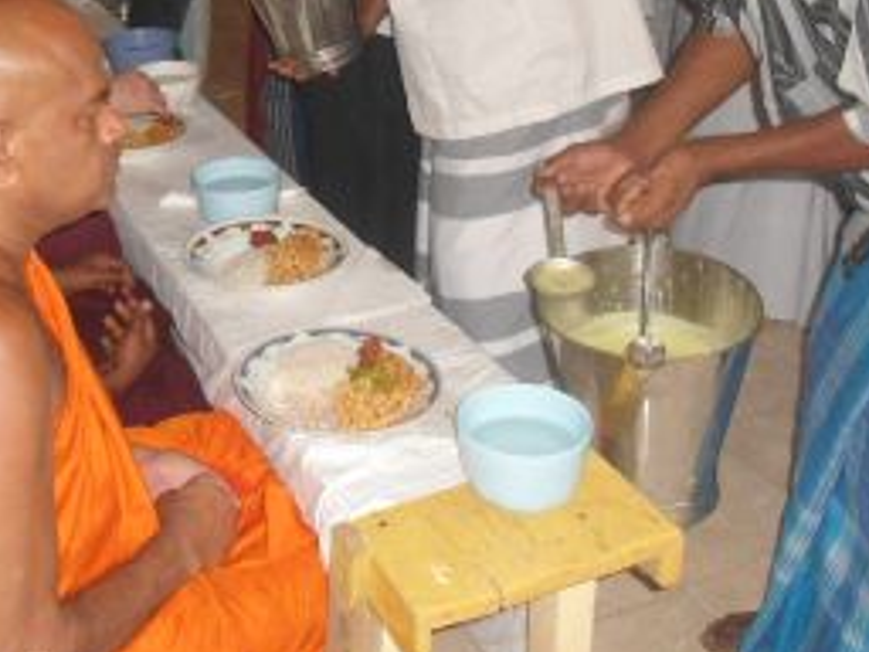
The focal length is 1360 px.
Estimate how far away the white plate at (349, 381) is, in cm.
162.0
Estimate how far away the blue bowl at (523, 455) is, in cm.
141.7
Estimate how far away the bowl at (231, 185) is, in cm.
222.0
